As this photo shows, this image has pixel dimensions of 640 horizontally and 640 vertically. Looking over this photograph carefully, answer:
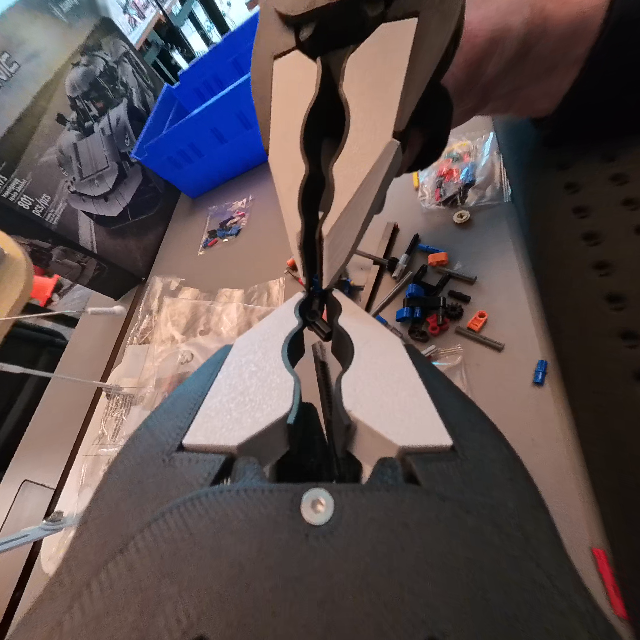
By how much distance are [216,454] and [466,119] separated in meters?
0.244

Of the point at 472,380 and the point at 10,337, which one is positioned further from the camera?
the point at 10,337

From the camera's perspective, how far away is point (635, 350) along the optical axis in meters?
0.138

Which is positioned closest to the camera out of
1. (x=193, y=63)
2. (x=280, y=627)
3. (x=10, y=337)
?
(x=280, y=627)

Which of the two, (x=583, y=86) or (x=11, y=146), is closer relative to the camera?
(x=583, y=86)

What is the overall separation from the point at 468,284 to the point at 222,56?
566mm

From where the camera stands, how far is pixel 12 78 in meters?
0.327

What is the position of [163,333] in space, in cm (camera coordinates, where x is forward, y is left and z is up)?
(28.4, 16.5, -1.5)

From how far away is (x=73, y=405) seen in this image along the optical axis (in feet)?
1.290

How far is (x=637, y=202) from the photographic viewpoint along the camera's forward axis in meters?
0.164

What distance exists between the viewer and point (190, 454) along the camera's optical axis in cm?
6.2

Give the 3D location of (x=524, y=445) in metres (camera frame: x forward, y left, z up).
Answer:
(0.158, -0.121, -0.074)

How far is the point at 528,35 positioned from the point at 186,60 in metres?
3.426

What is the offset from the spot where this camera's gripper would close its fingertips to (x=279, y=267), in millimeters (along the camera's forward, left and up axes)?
(163, 47, 46)

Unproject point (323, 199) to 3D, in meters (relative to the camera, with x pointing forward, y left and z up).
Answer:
(0.133, -0.002, 0.060)

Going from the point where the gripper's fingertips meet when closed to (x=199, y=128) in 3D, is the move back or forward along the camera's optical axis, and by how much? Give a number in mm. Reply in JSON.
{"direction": "forward", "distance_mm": 220}

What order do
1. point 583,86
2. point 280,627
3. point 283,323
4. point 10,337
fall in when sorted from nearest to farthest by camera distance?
point 280,627 → point 283,323 → point 583,86 → point 10,337

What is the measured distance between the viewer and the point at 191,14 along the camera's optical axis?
267.8cm

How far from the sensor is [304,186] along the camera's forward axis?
0.386 ft

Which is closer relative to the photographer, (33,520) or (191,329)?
(191,329)

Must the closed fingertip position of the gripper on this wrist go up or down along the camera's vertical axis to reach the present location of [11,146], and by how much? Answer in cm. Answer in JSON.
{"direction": "up", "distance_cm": 19.3}

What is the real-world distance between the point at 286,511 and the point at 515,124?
329mm

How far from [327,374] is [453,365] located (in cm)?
9.7

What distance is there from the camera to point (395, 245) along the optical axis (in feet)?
0.839

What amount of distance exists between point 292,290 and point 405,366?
0.219 metres

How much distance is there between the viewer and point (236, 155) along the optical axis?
1.357ft

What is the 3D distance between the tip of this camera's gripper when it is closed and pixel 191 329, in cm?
18.0
